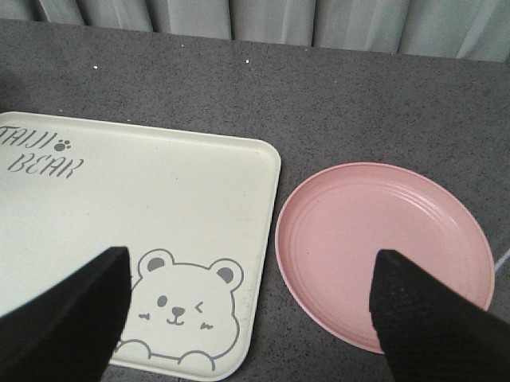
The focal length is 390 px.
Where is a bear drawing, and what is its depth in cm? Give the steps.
Pixel: (181, 317)
Opposite edges: (174, 359), (192, 263)
Size in the image = sqrt((192 - 174)**2 + (359 - 263)**2) = 98 px
Physical size ~ 8.7 cm
Depth = focal length * physical size / size in the image = 390 * 8.7 / 98 = 34.6 cm
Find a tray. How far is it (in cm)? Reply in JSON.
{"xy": [185, 198], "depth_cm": 43.9}
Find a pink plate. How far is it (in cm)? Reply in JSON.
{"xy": [355, 210], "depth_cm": 42.4}
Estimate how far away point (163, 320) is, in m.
0.36
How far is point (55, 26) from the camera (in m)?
0.67
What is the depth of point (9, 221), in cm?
42.6
